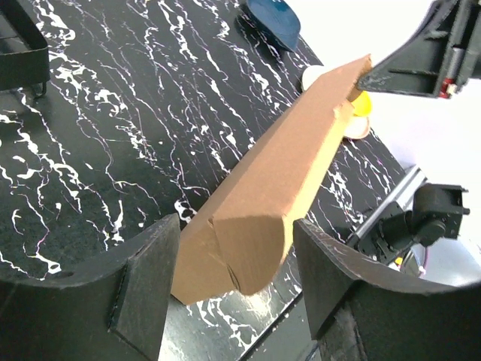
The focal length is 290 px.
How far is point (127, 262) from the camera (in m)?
0.081
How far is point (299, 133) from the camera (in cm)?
24.1
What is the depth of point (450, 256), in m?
0.661
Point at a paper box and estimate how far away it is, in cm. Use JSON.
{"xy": [236, 242], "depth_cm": 18.9}
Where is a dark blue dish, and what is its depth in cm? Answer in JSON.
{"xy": [278, 20], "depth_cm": 71.3}
